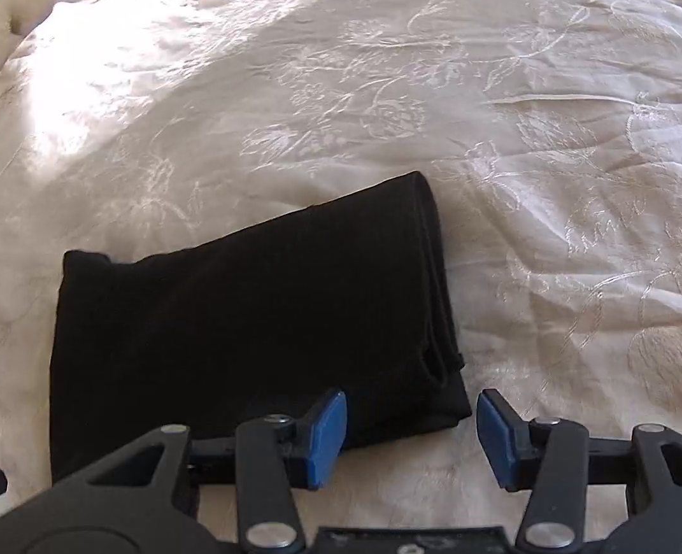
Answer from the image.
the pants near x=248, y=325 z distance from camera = 9.9 inches
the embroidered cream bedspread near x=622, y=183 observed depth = 10.2 inches
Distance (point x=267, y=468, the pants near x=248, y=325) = 7.0 inches
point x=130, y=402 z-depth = 10.1 inches
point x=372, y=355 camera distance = 8.7 inches
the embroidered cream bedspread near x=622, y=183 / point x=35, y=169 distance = 24.6 inches
